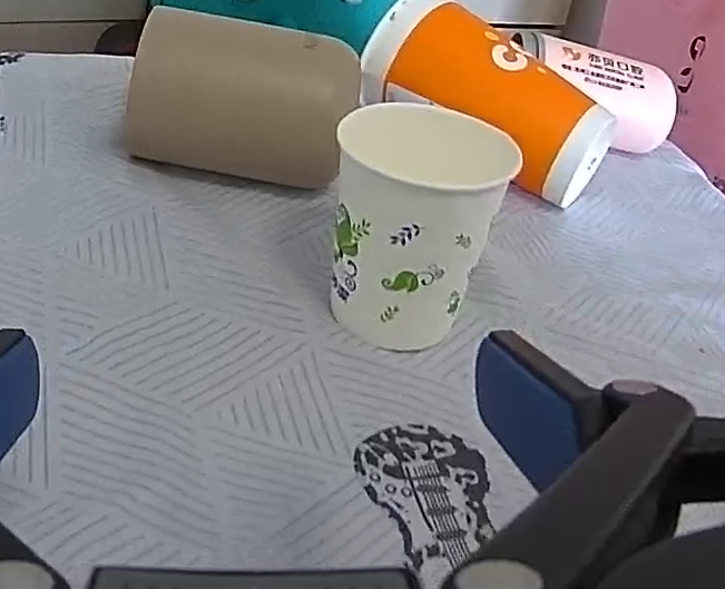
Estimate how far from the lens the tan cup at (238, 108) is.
The z-distance from the camera to the tan cup at (238, 108) is 364 mm.
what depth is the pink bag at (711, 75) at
The distance between the lens and the pink bag at (711, 75) is 953 mm.
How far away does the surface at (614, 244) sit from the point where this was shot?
From the look of it, the surface at (614, 244) is 439 mm from the camera.
